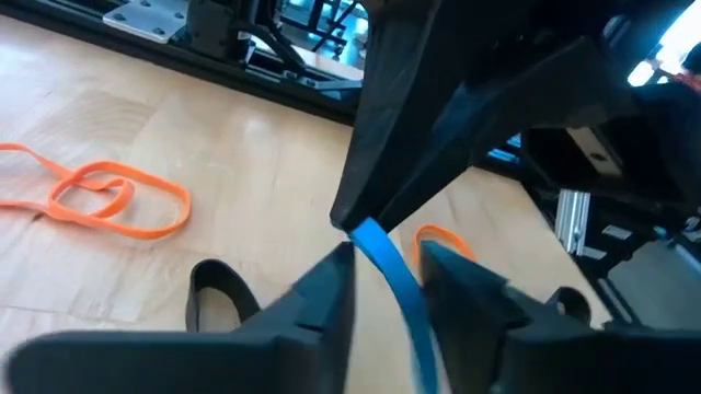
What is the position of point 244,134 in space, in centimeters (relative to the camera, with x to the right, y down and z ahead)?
(-8.6, -5.3, 28.1)

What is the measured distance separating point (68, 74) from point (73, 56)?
0.03m

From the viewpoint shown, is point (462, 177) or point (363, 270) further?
point (462, 177)

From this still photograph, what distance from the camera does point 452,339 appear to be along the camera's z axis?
8.2 cm

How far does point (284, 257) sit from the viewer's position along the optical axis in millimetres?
205

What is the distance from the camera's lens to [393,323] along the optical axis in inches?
7.86

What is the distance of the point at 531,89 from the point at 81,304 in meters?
0.18

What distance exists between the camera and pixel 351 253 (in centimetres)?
9.6

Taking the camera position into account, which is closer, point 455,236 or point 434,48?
point 434,48

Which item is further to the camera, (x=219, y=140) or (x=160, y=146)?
(x=219, y=140)

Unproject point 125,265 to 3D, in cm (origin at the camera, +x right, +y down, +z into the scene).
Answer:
(-10.8, 3.1, 16.6)

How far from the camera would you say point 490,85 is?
0.316 ft

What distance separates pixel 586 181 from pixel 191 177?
0.708 feet

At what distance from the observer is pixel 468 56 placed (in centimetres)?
8.7

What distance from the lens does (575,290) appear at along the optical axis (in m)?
0.25

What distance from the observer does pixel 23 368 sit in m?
0.04

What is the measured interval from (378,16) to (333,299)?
0.278 ft

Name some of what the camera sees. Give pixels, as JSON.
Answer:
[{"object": "strand", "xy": [372, 240]}]
